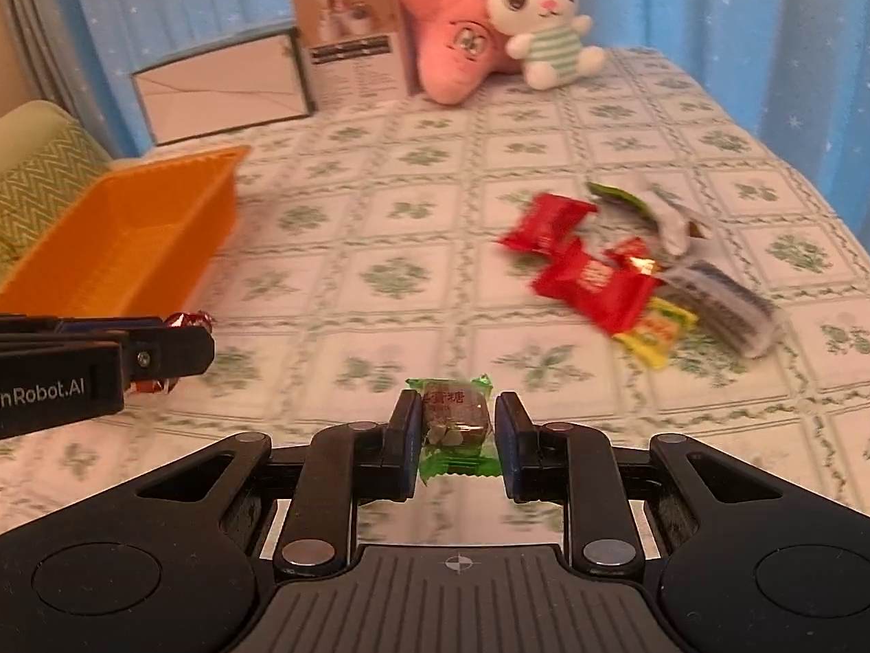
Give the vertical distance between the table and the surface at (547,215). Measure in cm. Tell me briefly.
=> It's 2.5 cm up.
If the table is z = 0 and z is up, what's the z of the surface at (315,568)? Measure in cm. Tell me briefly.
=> Its height is 17.3 cm.
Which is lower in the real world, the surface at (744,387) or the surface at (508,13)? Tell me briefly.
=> The surface at (744,387) is lower.
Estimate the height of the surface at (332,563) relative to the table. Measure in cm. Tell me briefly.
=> Its height is 17.2 cm.
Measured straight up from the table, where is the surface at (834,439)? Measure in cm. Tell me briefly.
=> It's 0.0 cm up.
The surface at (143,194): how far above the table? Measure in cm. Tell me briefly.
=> Its height is 4.0 cm.
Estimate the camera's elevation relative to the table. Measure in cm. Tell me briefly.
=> The camera is at 23.1 cm.
